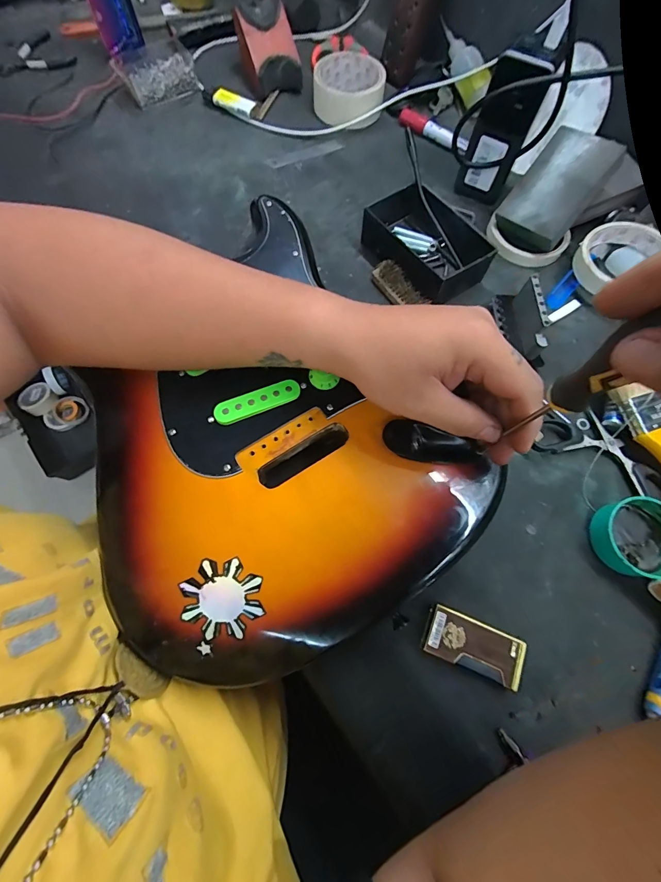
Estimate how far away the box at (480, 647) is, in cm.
27.8
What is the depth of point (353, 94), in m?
0.472
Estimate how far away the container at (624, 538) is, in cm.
30.3
